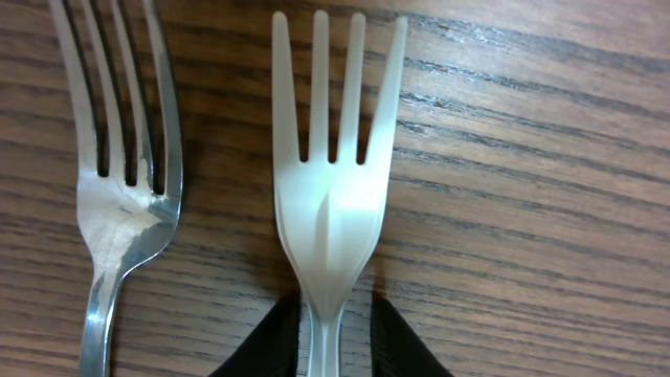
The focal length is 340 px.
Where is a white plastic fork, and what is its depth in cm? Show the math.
Position in the image: (329, 194)
Opposite edges: (275, 191), (386, 197)
Size in the image = √((386 − 275)² + (197 − 191)²) = 111 px
Physical size ≈ 2.6 cm
Depth = focal length × physical size / size in the image = 340 × 2.6 / 111 = 8.0 cm
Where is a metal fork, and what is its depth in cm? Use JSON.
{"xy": [127, 214], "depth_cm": 8.3}
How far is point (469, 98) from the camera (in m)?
0.076
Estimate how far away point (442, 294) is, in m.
0.094
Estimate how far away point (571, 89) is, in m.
0.075
